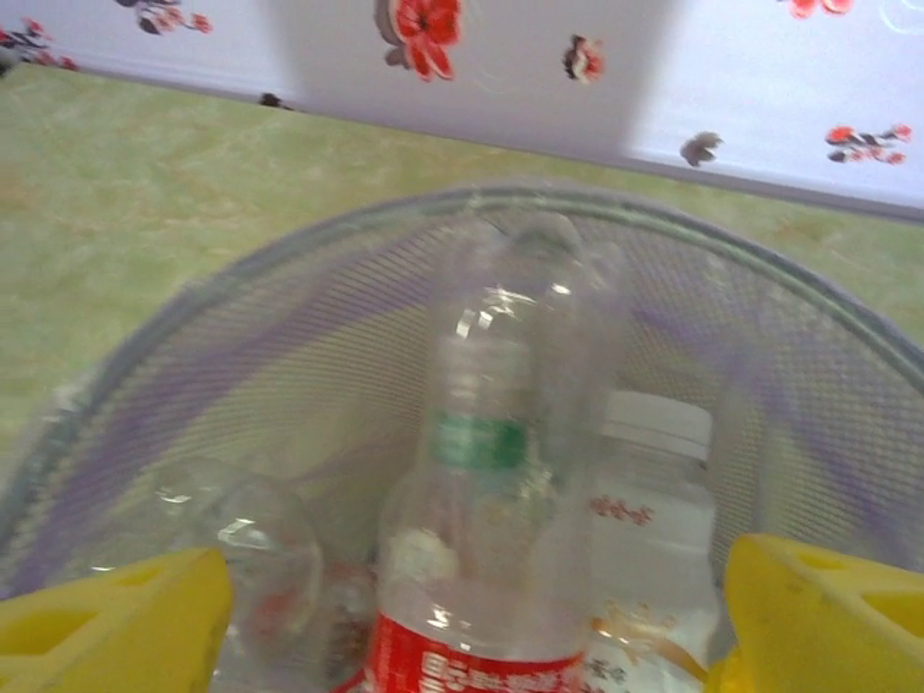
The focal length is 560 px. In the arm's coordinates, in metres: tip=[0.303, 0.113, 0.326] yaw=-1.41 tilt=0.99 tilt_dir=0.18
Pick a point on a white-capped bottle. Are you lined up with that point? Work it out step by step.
White-capped bottle: pixel (657, 491)
Spot straight below the gripper: (495, 661)
Gap right in the picture: about 0.060 m
Gap up in the picture: about 0.042 m
Picture right, in the arm's axes = (cos(yaw), sin(yaw)) = (cos(-1.41), sin(-1.41)) = (0.160, -0.987)
Picture up, in the arm's axes = (-sin(yaw), cos(yaw)) = (0.987, 0.160)
Move = gap right * picture right + gap up * picture up = 0.060 * (0.160, -0.987) + 0.042 * (0.987, 0.160) = (0.051, -0.052) m
Target = tip + move = (0.303, 0.113) + (0.051, -0.052) = (0.354, 0.061) m
Distance to move = sqrt(0.051^2 + (-0.052)^2) = 0.073 m
Lined up (within 0.02 m)? 0.073 >= 0.02, so no
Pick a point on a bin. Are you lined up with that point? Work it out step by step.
Bin: pixel (693, 231)
Spot straight below the gripper: (495, 661)
Gap right in the picture: about 0.067 m
Gap up in the picture: about 0.102 m
Picture right, in the arm's axes = (cos(yaw), sin(yaw)) = (cos(-1.41), sin(-1.41)) = (0.160, -0.987)
Picture up, in the arm's axes = (-sin(yaw), cos(yaw)) = (0.987, 0.160)
Move = gap right * picture right + gap up * picture up = 0.067 * (0.160, -0.987) + 0.102 * (0.987, 0.160) = (0.111, -0.050) m
Target = tip + move = (0.303, 0.113) + (0.111, -0.050) = (0.414, 0.063) m
Distance to move = sqrt(0.111^2 + (-0.050)^2) = 0.122 m
Lined up (within 0.02 m)? 0.122 >= 0.02, so no
